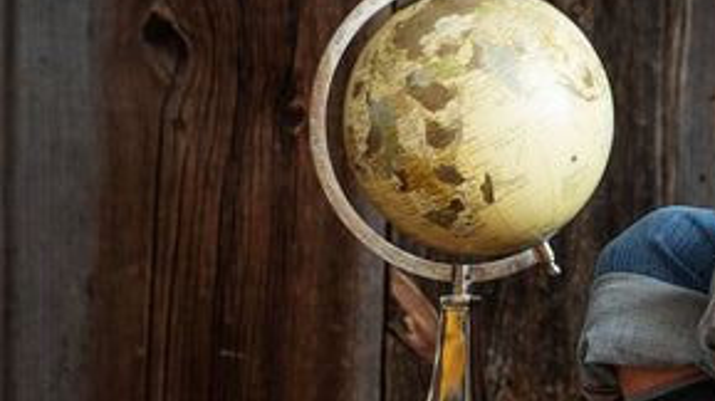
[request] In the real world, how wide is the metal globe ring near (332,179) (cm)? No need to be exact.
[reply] Around 18 centimeters
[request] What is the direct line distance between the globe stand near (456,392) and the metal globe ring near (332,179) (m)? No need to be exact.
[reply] Around 0.20 meters
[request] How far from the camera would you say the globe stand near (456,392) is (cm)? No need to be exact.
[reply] Around 203 centimeters
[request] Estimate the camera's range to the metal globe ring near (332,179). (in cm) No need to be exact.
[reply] Around 206 centimeters
